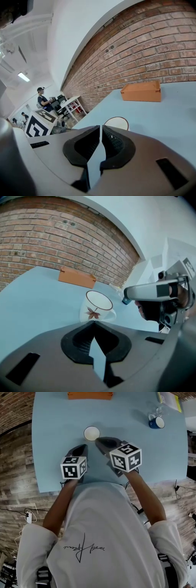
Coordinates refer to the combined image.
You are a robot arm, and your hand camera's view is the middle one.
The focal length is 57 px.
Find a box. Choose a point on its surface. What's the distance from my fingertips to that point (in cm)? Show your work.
Where the fingertips would meet: pixel (96, 320), depth ≈ 11.0 cm
Box: pixel (76, 277), depth ≈ 33.9 cm
Ahead = object depth - fingertip depth = 33.9 - 11.0 = 22.9 cm
Right of the fingertips ≈ -10.2 cm
Down from the fingertips ≈ -15.2 cm
Distance = sqrt(ahead^2 + right^2 + down^2) = sqrt(22.9^2 + (-10.2)^2 + (-15.2)^2) = 29.3 cm
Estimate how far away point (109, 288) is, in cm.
65.8
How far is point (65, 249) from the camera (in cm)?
39.8
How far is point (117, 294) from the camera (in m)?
0.594
